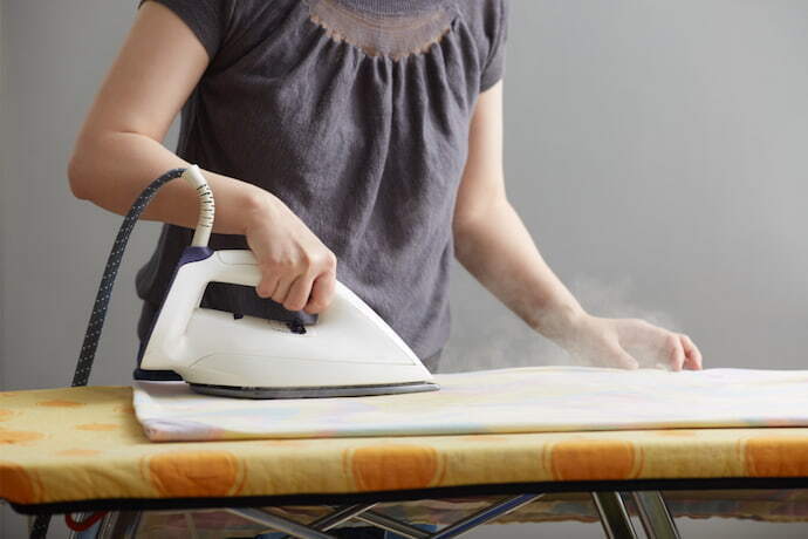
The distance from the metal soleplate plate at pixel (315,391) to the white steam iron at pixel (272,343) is 0.06 m.
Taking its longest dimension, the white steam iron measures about 0.26 m.
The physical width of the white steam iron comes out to 0.13 m.
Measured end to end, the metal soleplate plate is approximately 0.22 m.
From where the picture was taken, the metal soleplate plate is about 1.29 m away.
